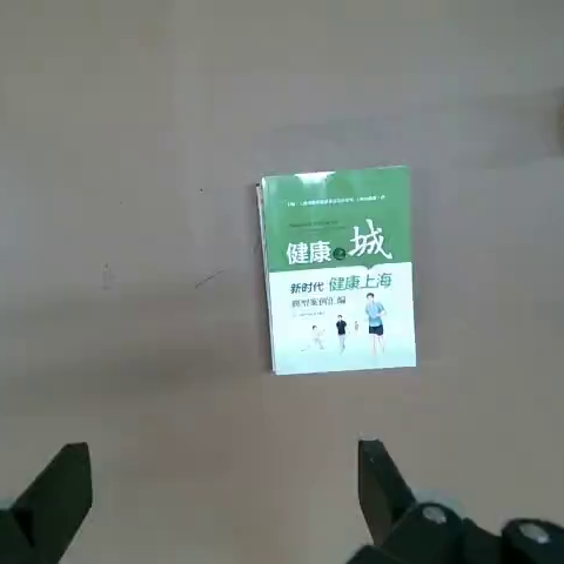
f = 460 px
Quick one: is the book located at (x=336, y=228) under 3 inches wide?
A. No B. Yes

A

